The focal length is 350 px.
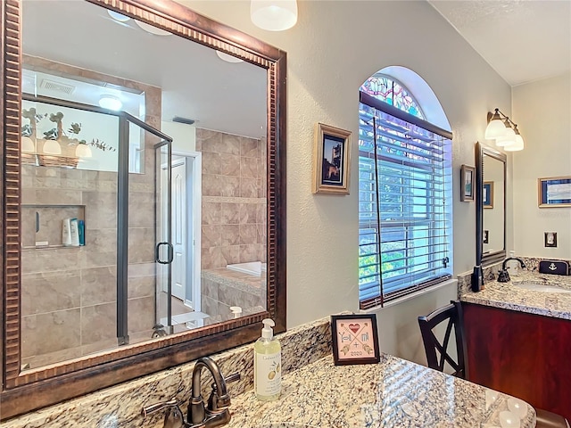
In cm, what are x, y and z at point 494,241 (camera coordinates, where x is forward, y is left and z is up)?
(284, -170, -22)

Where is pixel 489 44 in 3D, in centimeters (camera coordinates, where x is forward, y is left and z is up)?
(243, -142, 118)

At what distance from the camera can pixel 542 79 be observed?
3.05m

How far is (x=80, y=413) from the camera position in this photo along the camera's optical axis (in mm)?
721

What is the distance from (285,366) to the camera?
114 centimetres

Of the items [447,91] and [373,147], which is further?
[447,91]

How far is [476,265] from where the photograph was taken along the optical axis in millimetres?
2547

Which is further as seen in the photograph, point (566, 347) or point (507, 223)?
point (507, 223)

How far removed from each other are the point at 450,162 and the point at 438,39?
0.74 meters

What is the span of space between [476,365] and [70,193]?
2.40 metres

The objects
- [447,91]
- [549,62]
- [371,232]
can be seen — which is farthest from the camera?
[549,62]

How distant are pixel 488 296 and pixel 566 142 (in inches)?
67.4

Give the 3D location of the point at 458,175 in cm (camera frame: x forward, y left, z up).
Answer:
(229, -113, 25)

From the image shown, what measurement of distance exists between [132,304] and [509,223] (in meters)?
3.29

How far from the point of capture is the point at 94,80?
870mm

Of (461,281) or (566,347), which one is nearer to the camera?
(566,347)

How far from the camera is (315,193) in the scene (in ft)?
4.19

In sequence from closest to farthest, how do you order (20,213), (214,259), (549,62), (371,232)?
1. (20,213)
2. (214,259)
3. (371,232)
4. (549,62)

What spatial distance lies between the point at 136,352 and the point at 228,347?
0.27 meters

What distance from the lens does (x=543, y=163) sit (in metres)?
3.07

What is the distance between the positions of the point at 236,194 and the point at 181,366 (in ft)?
1.71

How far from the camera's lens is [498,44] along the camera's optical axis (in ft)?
7.98

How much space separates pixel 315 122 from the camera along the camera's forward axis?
1.28 meters
